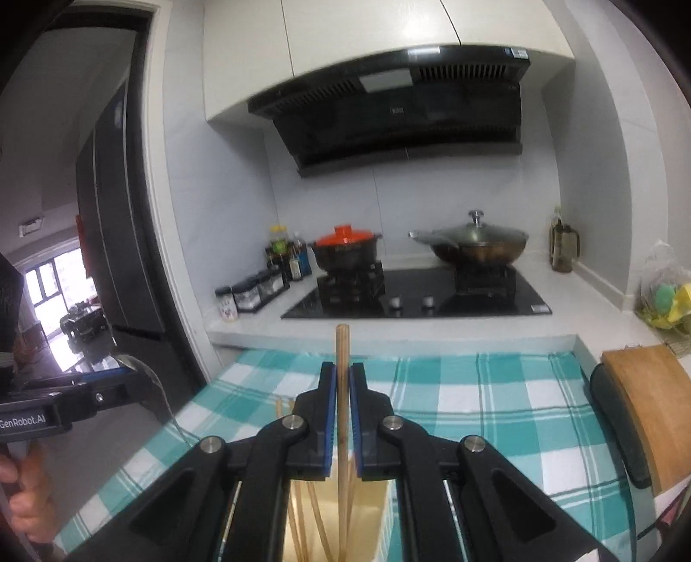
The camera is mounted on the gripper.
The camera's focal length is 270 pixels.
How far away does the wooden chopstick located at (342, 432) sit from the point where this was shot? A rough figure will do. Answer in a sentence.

Looking through the camera, the wooden chopstick located at (342, 432) is about 12 cm away.

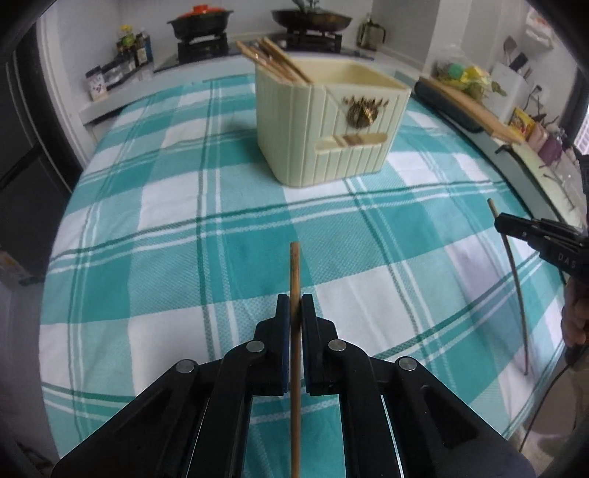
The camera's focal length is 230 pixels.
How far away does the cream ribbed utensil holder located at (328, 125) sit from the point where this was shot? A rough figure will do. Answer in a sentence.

Looking through the camera, the cream ribbed utensil holder located at (328, 125) is about 19 cm away.

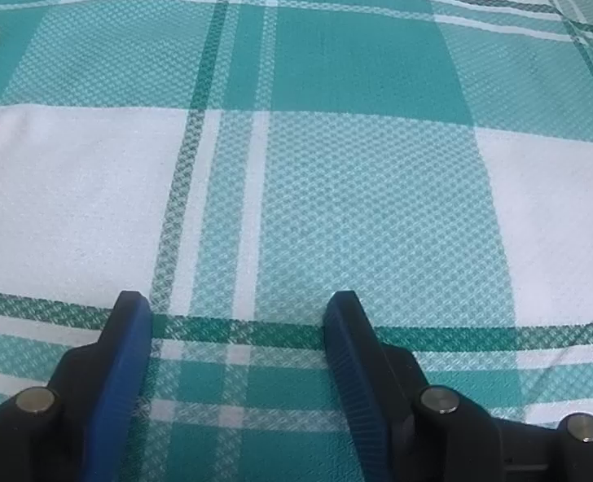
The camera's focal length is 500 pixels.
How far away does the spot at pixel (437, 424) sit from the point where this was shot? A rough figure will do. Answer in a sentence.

Looking through the camera, the spot at pixel (437, 424) is about 8 cm away.

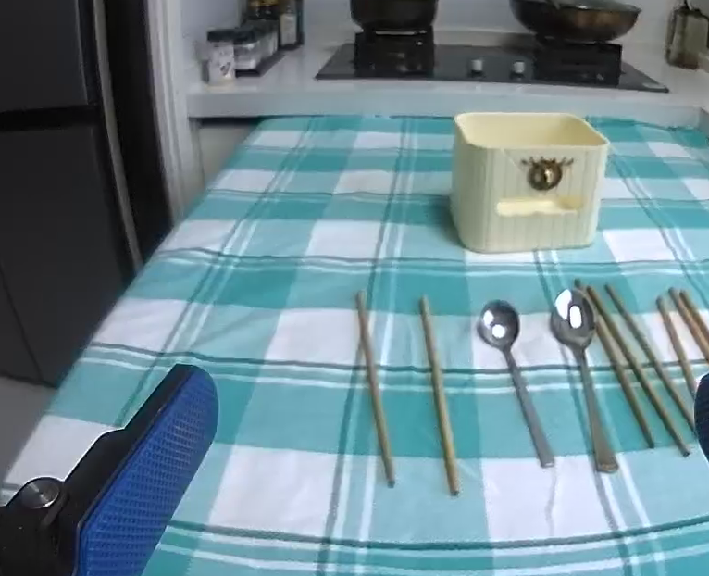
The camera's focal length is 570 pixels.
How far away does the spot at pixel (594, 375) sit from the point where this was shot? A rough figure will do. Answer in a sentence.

Looking through the camera, the spot at pixel (594, 375) is about 44 cm away.

